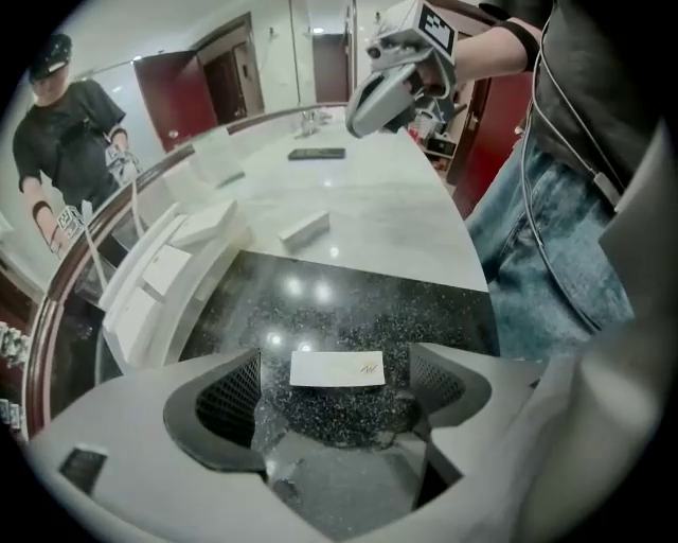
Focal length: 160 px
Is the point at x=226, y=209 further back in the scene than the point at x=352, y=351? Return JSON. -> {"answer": true}
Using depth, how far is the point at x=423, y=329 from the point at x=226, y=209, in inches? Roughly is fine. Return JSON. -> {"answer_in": 10}
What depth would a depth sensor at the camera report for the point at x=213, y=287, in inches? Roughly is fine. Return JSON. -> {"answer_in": 6}
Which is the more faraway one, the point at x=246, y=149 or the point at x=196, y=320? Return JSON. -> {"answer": "point at x=246, y=149"}
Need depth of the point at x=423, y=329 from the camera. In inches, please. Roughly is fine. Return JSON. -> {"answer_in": 5}
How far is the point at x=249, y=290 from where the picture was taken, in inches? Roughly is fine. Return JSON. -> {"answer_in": 7}
